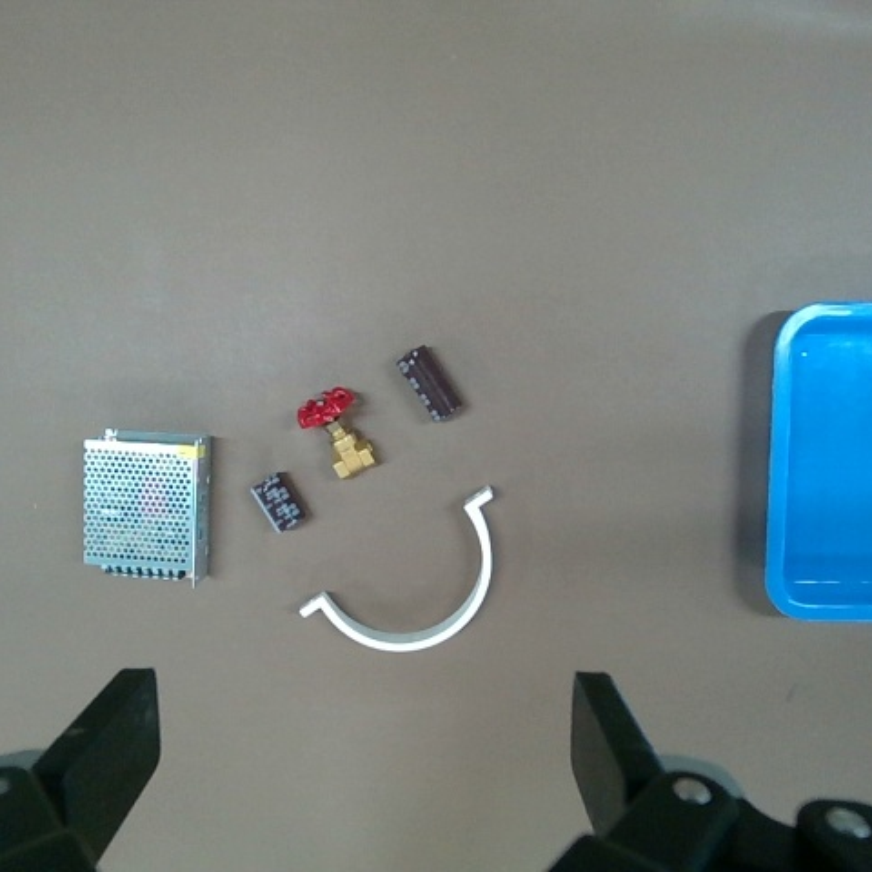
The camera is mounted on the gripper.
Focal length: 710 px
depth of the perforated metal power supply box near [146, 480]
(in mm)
600
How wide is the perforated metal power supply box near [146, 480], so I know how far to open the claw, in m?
0.105
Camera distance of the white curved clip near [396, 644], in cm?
62.0
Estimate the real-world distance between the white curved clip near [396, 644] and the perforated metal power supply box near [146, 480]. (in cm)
25.9
